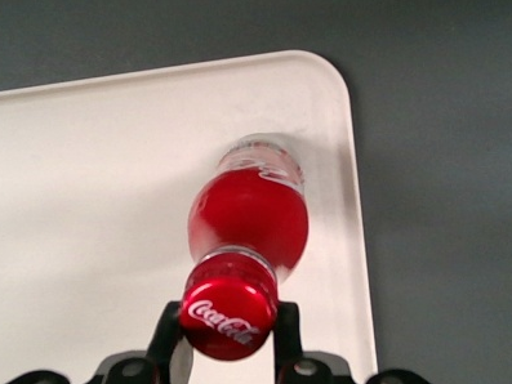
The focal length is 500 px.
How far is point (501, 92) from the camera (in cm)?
30.7
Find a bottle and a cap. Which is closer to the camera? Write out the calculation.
Bottle: at (248, 214), depth ≈ 19.3 cm
Cap: at (231, 295), depth ≈ 14.0 cm
Comparison: 14.0 < 19.3
Closer to the camera: cap
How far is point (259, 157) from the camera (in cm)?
24.6
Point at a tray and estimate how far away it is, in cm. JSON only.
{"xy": [13, 240], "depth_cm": 34.4}
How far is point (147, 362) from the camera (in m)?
0.113
